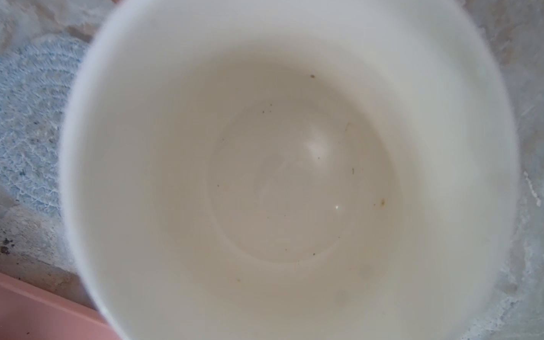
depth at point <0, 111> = 17 centimetres
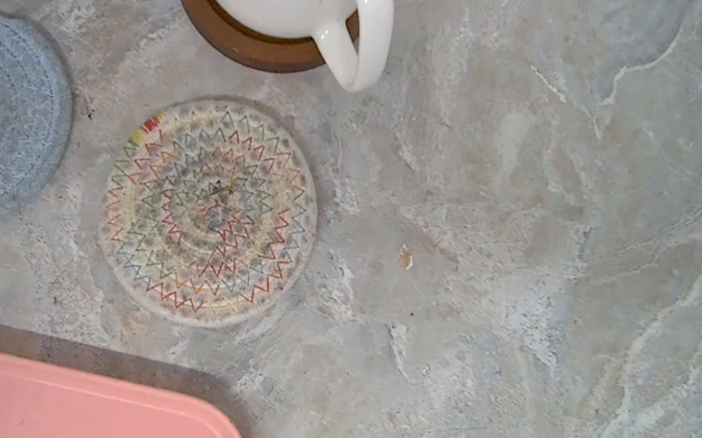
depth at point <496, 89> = 34 centimetres
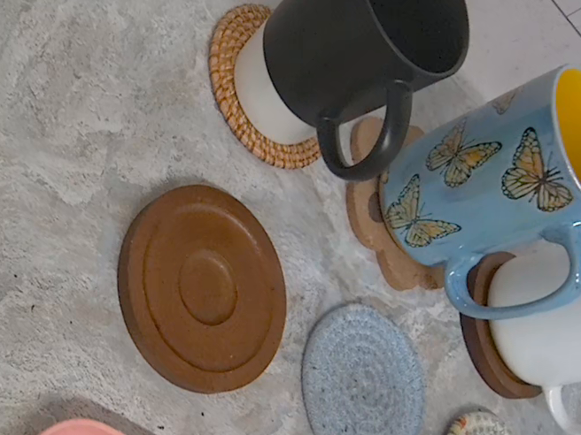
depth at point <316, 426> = 36 centimetres
